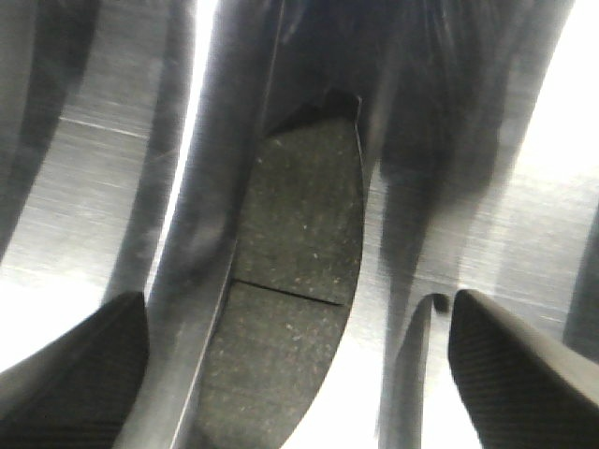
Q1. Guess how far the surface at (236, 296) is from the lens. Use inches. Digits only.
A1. 5.1

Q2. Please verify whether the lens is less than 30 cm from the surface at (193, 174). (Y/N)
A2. Y

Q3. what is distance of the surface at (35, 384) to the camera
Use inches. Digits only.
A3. 3.0

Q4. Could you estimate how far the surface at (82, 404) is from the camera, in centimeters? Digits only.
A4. 8.7

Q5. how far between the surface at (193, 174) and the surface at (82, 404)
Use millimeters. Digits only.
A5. 67

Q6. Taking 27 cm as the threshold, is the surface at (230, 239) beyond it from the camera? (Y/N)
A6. N

